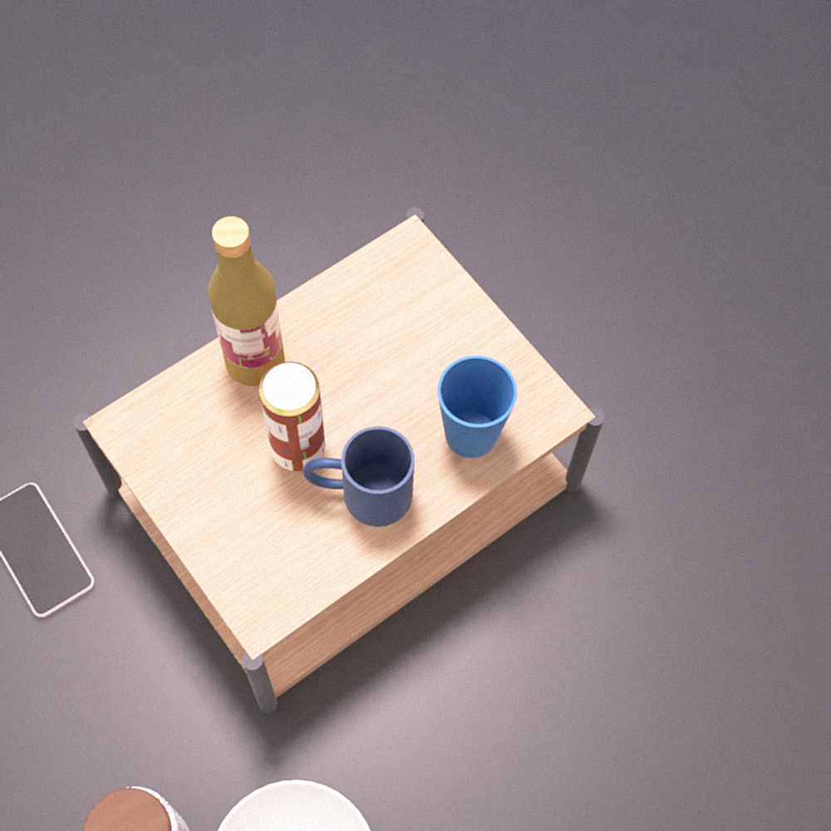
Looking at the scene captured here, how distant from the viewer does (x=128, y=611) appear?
54.06 inches

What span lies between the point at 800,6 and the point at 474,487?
0.916 meters

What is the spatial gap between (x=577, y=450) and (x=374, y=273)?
0.279 m

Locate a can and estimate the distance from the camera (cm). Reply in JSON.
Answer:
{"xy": [292, 415], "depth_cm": 113.7}

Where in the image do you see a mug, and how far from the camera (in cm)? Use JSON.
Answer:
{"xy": [373, 470], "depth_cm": 125.3}

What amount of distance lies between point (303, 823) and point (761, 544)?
569mm

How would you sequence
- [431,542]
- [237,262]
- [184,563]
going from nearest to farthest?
[237,262]
[184,563]
[431,542]

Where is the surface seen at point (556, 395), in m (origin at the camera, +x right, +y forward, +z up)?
(0.140, 1.296, 0.020)

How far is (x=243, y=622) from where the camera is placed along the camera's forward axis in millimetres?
1191

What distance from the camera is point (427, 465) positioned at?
1260 millimetres

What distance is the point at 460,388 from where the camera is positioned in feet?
4.075

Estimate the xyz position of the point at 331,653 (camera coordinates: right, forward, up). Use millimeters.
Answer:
(-87, 1342, -245)

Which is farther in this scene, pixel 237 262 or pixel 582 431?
pixel 582 431

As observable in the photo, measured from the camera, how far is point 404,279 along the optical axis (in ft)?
4.425

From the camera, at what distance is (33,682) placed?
133.9 cm

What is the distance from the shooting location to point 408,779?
51.40 inches

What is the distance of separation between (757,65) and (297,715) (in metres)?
1.022

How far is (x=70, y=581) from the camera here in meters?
1.377

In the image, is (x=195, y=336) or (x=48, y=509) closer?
(x=48, y=509)
